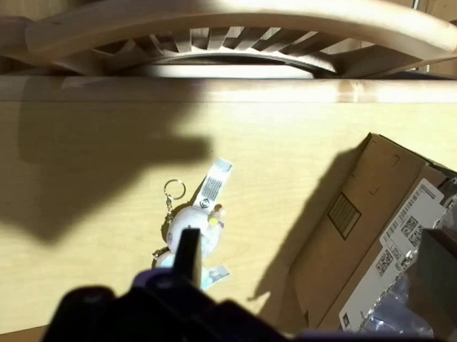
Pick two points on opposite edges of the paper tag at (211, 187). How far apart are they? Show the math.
Actual size ≈ 7.2 cm
Edges: (201, 208), (225, 160)
Size in pixels = √((225 - 201)² + (208 - 160)²) = 54 px
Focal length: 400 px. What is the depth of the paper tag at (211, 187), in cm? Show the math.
Distance from the camera = focal length · actual size / size in pixels = 400 · 7.2 / 54 = 53.3 cm
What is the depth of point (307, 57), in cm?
55.0
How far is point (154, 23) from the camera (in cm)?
35.6
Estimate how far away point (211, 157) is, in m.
0.52
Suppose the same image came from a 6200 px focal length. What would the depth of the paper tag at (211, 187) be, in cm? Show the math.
Distance from the camera = focal length · actual size / size in pixels = 6200 · 7.2 / 54 = 826.7 cm
